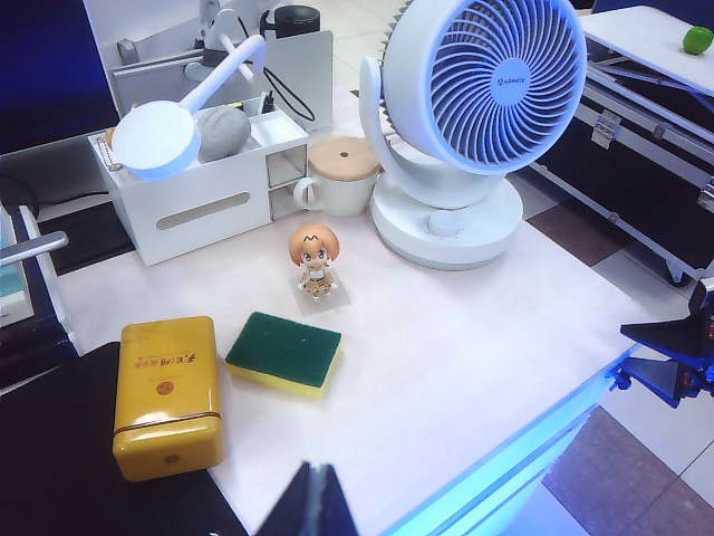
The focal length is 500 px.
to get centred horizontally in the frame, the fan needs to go left.
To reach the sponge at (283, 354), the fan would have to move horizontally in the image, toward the left.
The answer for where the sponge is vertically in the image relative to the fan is down.
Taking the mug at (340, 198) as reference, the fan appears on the right side in the photo.
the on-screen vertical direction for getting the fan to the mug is down
